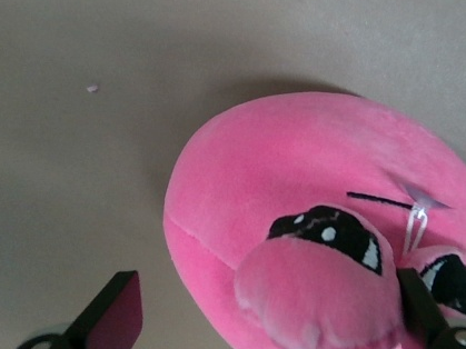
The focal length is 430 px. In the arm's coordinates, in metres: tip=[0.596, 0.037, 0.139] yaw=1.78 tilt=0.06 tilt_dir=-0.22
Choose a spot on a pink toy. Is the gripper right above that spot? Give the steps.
Pink toy: pixel (305, 196)
Spot straight below the gripper: (267, 277)
Error right in the image ~ 0.015 m
Error up in the image ~ 0.012 m
Image right, in the arm's axes = (cos(yaw), sin(yaw)) = (cos(1.78), sin(1.78)) = (-0.208, 0.978)
Image up, in the arm's axes = (-sin(yaw), cos(yaw)) = (-0.978, -0.208)
Move = error right * image right + error up * image up = 0.015 * (-0.208, 0.978) + 0.012 * (-0.978, -0.208) = (-0.015, 0.012) m
New position = tip + move = (0.596, 0.037) + (-0.015, 0.012) = (0.581, 0.049) m
Distance to move = sqrt((-0.015)**2 + 0.012**2) = 0.019 m
Lined up (within 0.02 m)? 0.019 < 0.02, so yes
